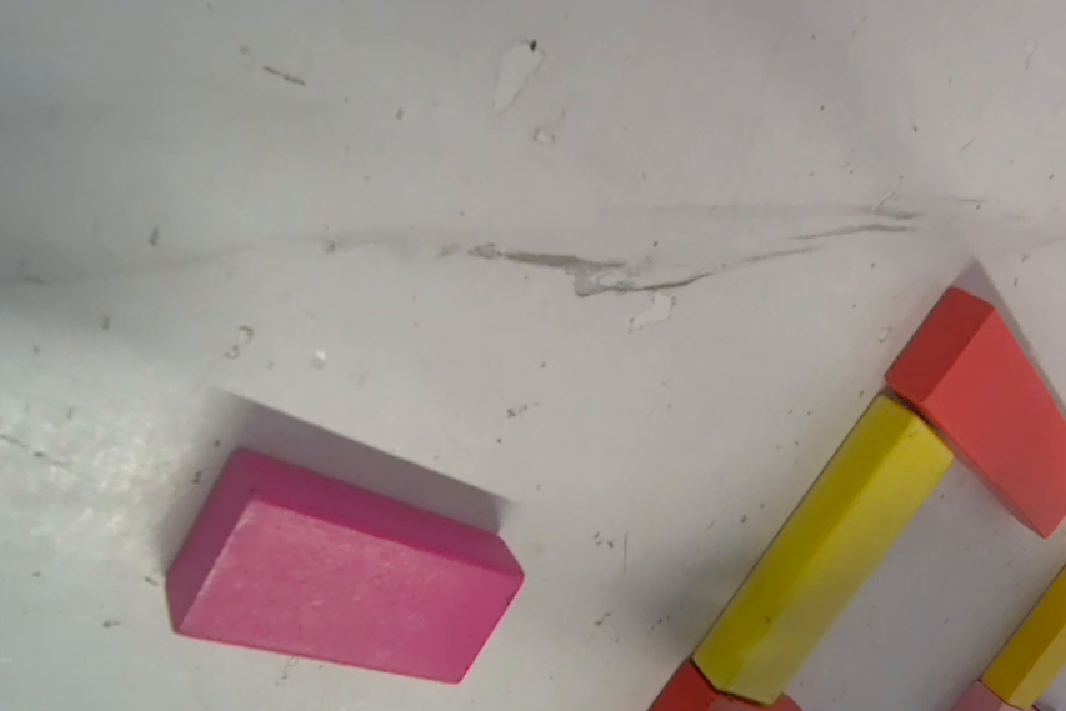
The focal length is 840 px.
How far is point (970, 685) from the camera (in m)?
0.37
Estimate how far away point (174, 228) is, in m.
0.12
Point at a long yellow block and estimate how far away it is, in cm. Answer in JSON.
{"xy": [826, 546], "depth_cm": 23.1}
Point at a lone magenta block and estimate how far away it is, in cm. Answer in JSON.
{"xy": [341, 564], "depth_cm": 15.1}
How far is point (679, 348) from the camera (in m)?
0.19
